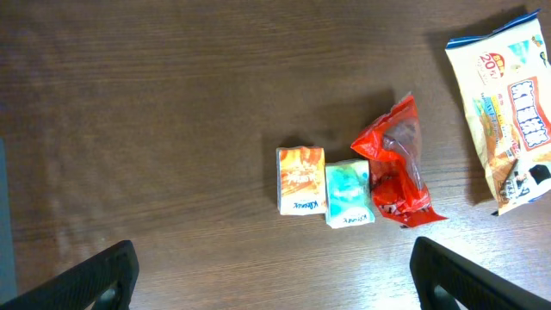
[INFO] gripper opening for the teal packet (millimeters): 48
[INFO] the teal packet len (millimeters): 74
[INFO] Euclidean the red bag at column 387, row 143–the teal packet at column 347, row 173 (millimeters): 54
